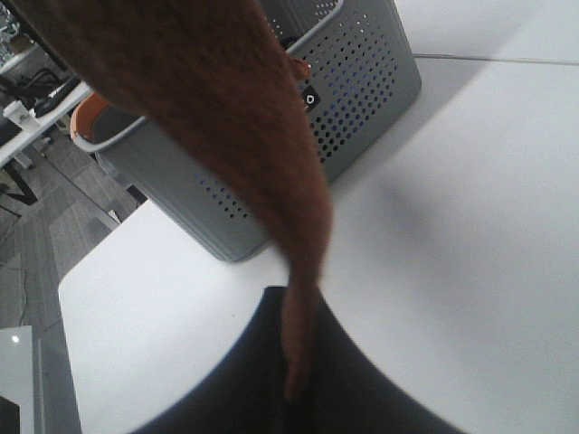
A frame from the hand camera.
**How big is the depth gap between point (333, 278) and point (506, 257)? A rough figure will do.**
59 millimeters more distance.

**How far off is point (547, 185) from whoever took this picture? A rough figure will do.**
Close to 297 millimeters.

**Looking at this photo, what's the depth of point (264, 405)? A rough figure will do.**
It's 67 millimeters away.

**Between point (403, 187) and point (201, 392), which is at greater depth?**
Point (403, 187) is the farther one.

